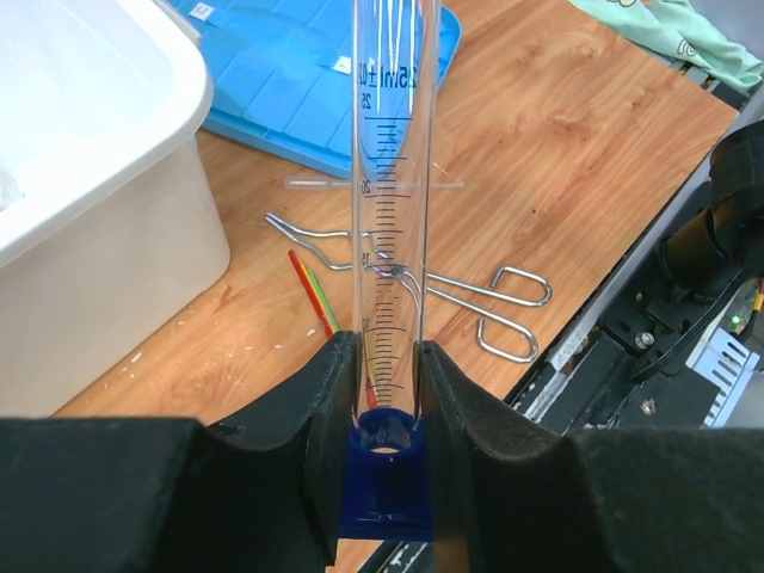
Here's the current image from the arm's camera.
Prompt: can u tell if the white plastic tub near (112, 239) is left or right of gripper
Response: left

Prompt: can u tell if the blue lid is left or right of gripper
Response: left

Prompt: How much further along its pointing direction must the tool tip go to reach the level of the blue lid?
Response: roughly 37.7 centimeters

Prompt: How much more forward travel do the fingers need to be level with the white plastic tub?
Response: roughly 8.4 centimeters

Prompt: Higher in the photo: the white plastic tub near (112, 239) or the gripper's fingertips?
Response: the white plastic tub near (112, 239)

